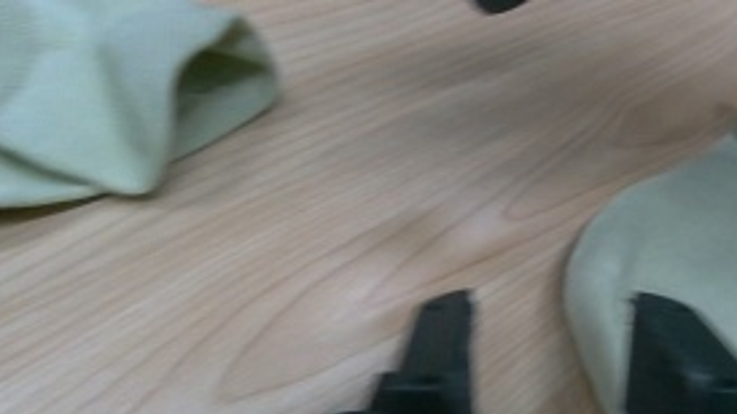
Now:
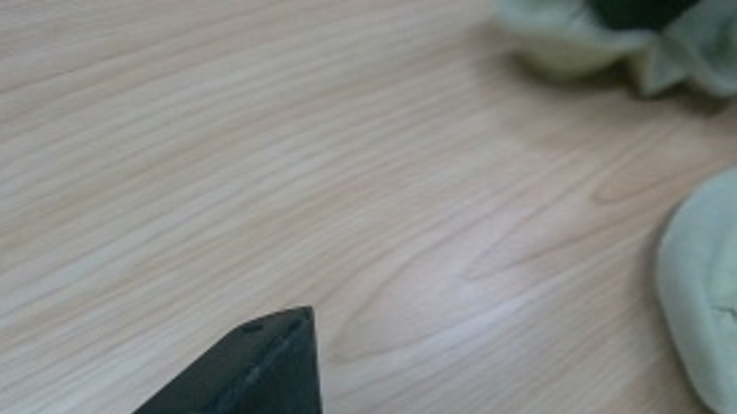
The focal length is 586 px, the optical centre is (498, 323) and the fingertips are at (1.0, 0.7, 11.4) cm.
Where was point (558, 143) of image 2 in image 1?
[467, 159]
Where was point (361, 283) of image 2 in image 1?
[254, 314]
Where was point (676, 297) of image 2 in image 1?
[584, 315]
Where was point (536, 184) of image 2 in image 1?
[445, 201]
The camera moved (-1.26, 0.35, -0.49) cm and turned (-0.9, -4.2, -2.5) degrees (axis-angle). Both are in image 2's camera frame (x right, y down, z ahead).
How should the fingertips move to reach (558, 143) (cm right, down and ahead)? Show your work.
In image 1: (467, 159)
Lens distortion: small
Without the rotation = (467, 159) rotated by (0.9, 4.2, 2.5) degrees = (517, 149)
Disparity in x = 517 − 558 = -41 px
Pixels from centre = 517 − 498 = 19 px
Depth = (focal length × move right − pixels from centre × move ahead) ÷ disparity = (586 × (-1.26) − 19 × (-0.49)) ÷ (-41) = (-738.36 − (-9.31)) ÷ (-41) = -729.05 ÷ (-41) = 17.8 cm
Right of the camera = (x − centre x) × depth ÷ focal length = (558 − 498) × 17.8 ÷ 586 = 1.8 cm
Down from the camera = (y − centre y) × depth ÷ focal length = (143 − 323) × 17.8 ÷ 586 = -5.5 cm
From the fingertips = (right, down, depth) − fingertips = (1.8, -5.5, 17.8) − (1.0, 0.7, 11.4) = (0.8, -6.2, 6.4) cm
Would closing now pinch that exact spot? no
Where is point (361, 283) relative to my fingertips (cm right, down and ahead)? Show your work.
In image 1: (254, 314)
Lens distortion: small
Without the rotation = (254, 314) rotated by (0.9, 4.2, 2.5) degrees = (304, 296)
Disparity in x = 304 − 361 = -57 px
Pixels from centre = 304 − 498 = -194 px
Depth = (focal length × move right − pixels from centre × move ahead) ÷ disparity = (586 × (-1.26) − (-194) × (-0.49)) ÷ (-57) = (-738.36 − 95.06) ÷ (-57) = -833.42 ÷ (-57) = 14.6 cm
Right of the camera = (x − centre x) × depth ÷ focal length = (361 − 498) × 14.6 ÷ 586 = -3.4 cm
Down from the camera = (y − centre y) × depth ÷ focal length = (283 − 323) × 14.6 ÷ 586 = -1.0 cm
From the fingertips = (right, down, depth) − fingertips = (-3.4, -1.0, 14.6) − (1.0, 0.7, 11.4) = (-4.4, -1.7, 3.2) cm
Would closing now pinch that exact spot? no
